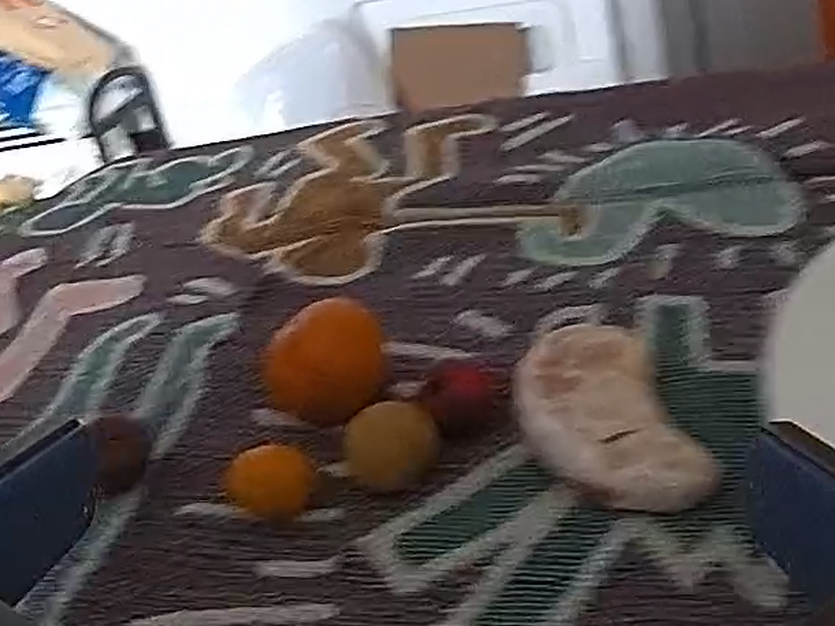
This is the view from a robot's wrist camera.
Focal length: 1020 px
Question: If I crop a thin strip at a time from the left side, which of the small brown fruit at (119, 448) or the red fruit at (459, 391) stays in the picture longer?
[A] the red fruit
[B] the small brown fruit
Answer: [A]

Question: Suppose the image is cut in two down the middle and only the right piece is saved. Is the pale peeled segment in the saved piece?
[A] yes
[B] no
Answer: [A]

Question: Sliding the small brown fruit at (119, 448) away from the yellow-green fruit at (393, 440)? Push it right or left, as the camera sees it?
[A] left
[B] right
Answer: [A]

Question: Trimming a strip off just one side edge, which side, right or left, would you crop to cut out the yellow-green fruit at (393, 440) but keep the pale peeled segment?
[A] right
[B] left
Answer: [B]

